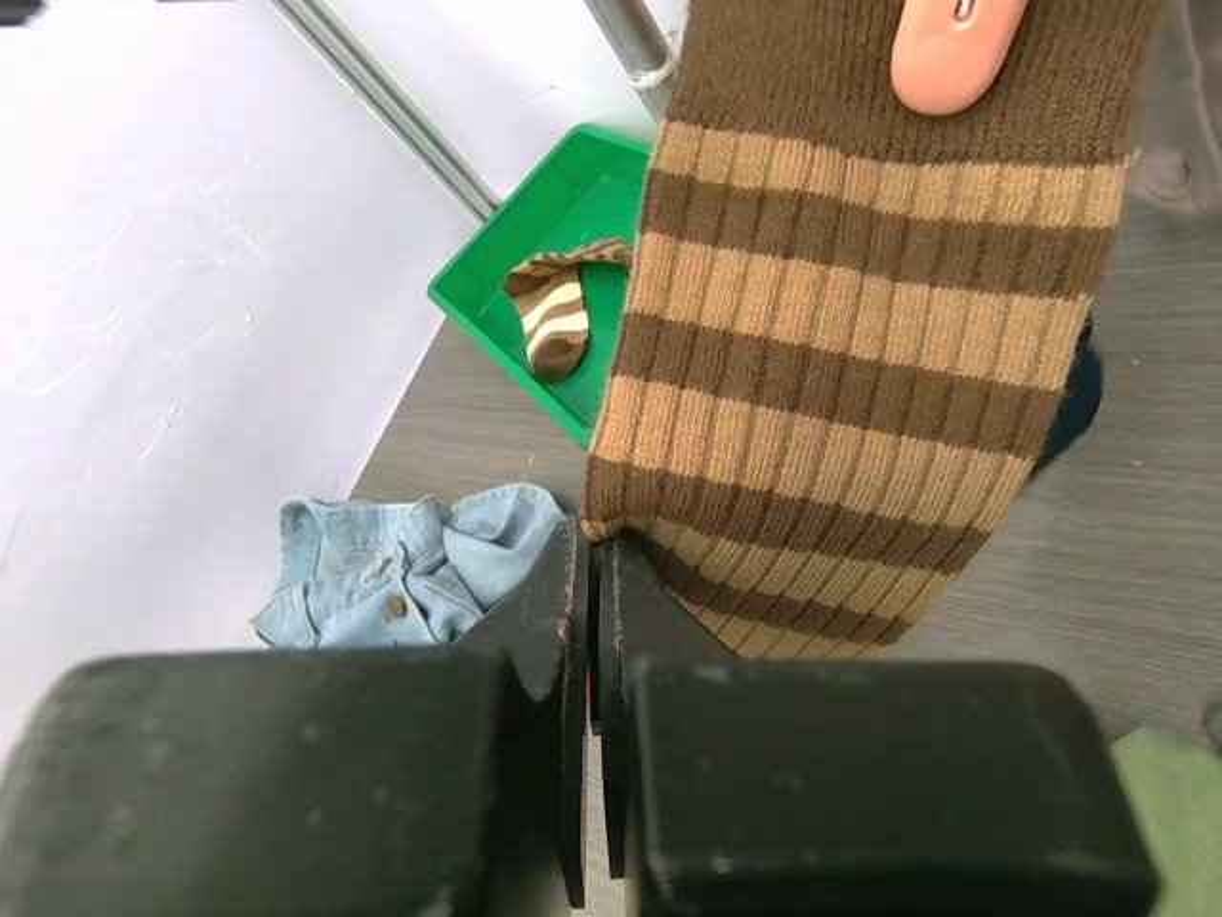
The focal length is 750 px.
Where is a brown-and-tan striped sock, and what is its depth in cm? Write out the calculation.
Pixel: (867, 276)
Edges: (636, 261), (1071, 353)
Span in the image = sqrt((1071 - 636)**2 + (353 - 261)**2) = 445 px
True span ~ 6.8 cm
Depth = focal length * true span / span in the image = 750 * 6.8 / 445 = 11.5 cm
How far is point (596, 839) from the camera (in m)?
0.090
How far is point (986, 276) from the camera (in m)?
0.112
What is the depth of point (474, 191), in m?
0.944
